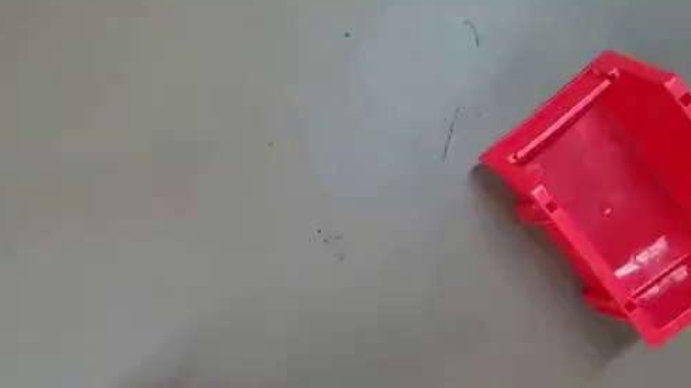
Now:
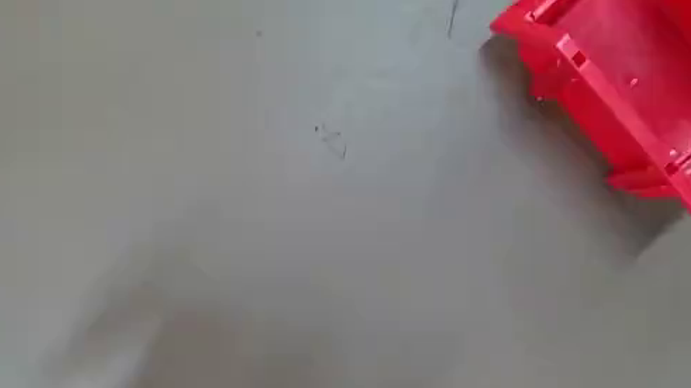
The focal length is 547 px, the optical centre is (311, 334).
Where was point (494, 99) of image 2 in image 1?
[482, 217]
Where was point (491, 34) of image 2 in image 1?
[480, 162]
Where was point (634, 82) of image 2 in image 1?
[607, 212]
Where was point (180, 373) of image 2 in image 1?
out of view
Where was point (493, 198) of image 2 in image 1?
[476, 305]
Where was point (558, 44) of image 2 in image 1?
[533, 192]
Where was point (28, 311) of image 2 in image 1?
[50, 373]
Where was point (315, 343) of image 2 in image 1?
out of view
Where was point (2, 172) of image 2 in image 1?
[35, 249]
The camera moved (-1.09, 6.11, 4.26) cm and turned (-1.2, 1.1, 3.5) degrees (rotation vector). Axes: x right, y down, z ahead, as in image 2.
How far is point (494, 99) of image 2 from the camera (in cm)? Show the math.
In image 1: (482, 217)
Lens distortion: small
With the camera's turn undone = (482, 217) rotated by (1.2, -1.1, -3.5) degrees = (464, 196)
Shift in y = 196 - 99 = 97 px
Pixels from centre = 196 - 334 = -138 px
Depth = (focal length · move down - pixels from centre · move ahead) / shift = (547 · 6.11 - (-138) · 4.26) / 97 = (3342.17 - (-587.88)) / 97 = 3930.05 / 97 = 40.5 cm
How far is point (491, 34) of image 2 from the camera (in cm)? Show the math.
In image 1: (480, 162)
Lens distortion: small
With the camera's turn undone = (480, 162) rotated by (1.2, -1.1, -3.5) degrees = (459, 141)
Shift in y = 141 - 34 = 107 px
Pixels from centre = 141 - 334 = -193 px
Depth = (focal length · move down - pixels from centre · move ahead) / shift = (547 · 6.11 - (-193) · 4.26) / 107 = (3342.17 - (-822.18)) / 107 = 4164.35 / 107 = 38.9 cm
